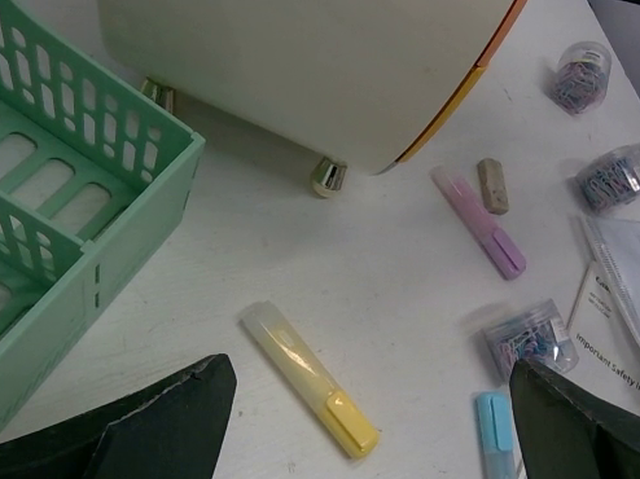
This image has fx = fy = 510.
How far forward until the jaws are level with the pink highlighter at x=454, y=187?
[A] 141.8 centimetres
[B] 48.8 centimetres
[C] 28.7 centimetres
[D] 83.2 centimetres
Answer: C
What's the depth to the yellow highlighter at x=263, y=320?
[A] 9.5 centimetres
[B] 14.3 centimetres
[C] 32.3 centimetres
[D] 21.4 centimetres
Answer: C
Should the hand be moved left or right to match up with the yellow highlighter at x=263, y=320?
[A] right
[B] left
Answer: B
